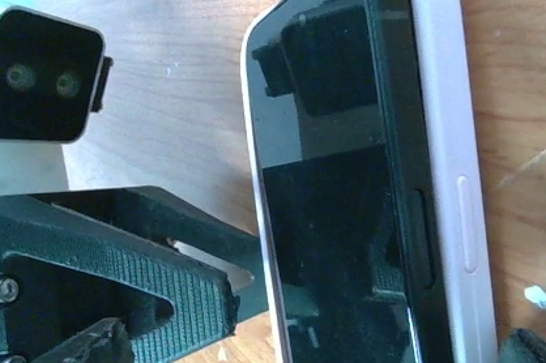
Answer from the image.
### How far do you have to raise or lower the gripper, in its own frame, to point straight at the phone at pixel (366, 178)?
1.1 in up

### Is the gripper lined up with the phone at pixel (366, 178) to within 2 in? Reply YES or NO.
YES

